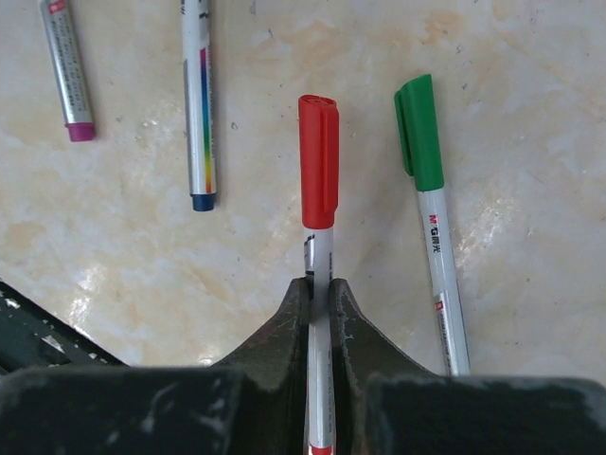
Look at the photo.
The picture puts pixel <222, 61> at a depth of 0.169 meters.
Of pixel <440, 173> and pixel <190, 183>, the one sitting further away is pixel <190, 183>.
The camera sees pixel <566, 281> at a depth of 0.158 meters.
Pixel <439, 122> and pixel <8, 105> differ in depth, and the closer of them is pixel <439, 122>.
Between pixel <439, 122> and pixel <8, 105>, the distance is 0.191 meters.
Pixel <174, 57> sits 0.173 meters from the camera.
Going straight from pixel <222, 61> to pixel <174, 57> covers 0.021 meters.
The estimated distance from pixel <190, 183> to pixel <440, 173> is 0.102 meters.
